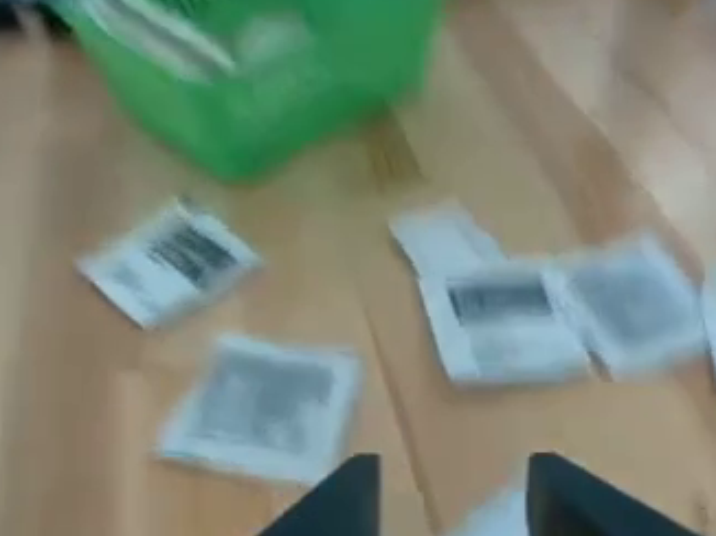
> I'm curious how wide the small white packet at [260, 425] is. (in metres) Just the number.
0.056
